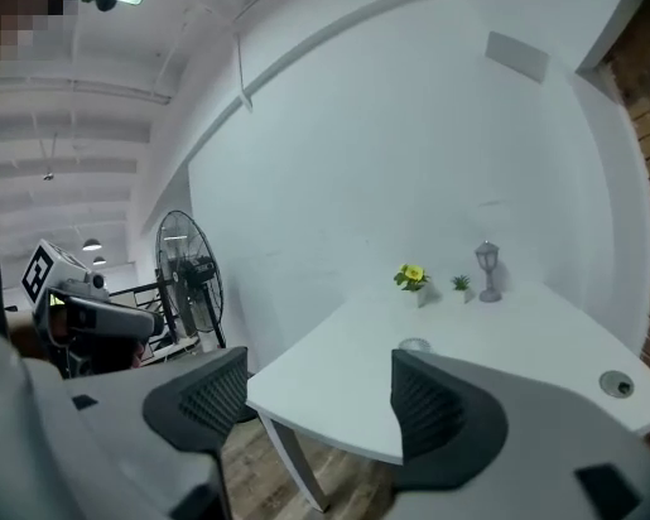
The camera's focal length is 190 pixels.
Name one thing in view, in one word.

Lantern

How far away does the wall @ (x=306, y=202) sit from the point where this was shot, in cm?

86.0 cm

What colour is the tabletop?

White

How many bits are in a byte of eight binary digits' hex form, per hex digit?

Four bits

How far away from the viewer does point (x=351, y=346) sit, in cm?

48.9 cm

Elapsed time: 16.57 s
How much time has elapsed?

16.57 s

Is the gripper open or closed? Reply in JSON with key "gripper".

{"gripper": "open"}

